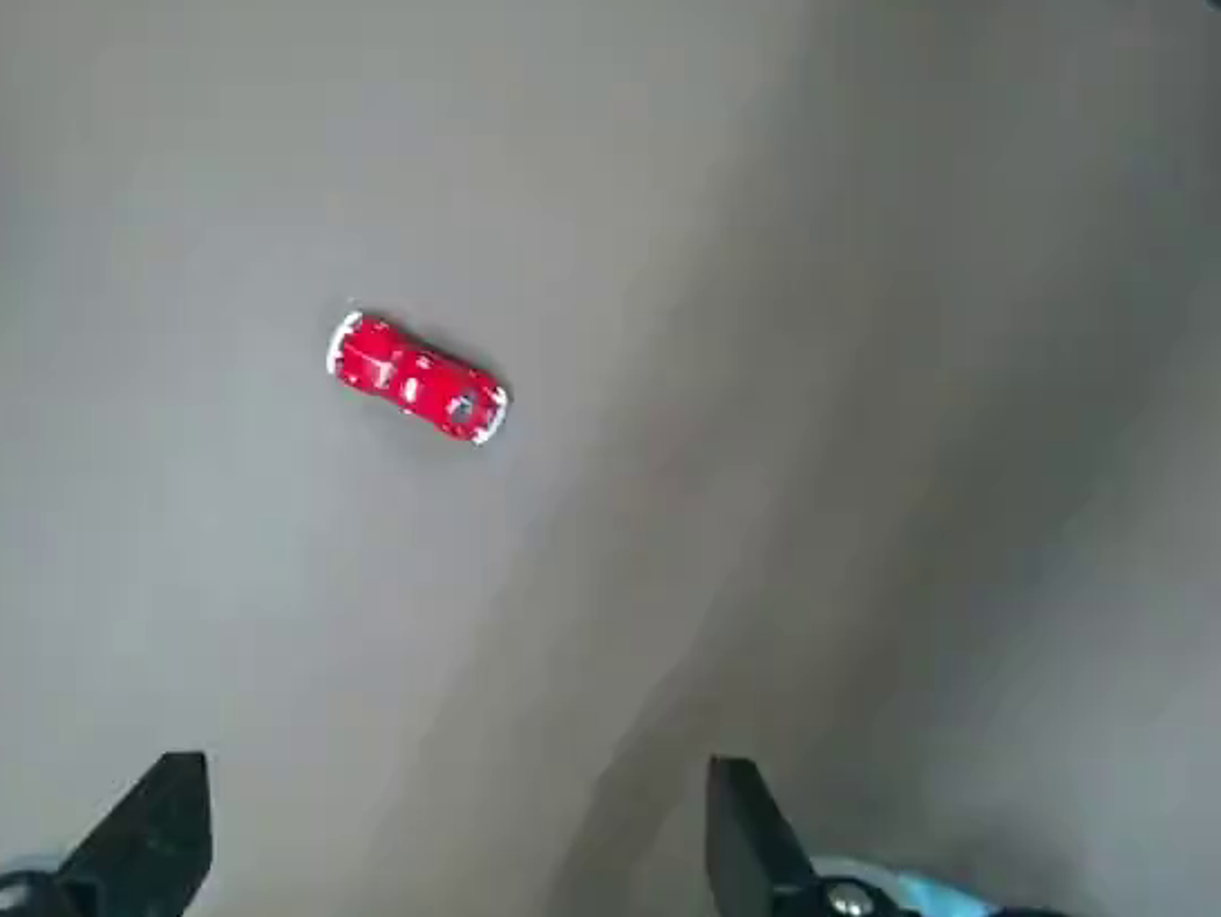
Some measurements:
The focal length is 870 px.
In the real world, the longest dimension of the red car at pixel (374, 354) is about 12.2 cm.
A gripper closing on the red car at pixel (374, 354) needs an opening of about 4.0 cm.
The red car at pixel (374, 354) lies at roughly 54.9 cm from the camera.
